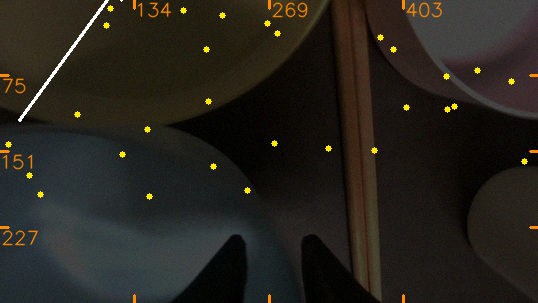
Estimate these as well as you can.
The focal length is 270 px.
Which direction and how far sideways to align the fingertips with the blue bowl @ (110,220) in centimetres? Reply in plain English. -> 7.0 cm left, approximately.
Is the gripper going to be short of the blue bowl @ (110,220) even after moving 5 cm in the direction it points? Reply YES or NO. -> NO
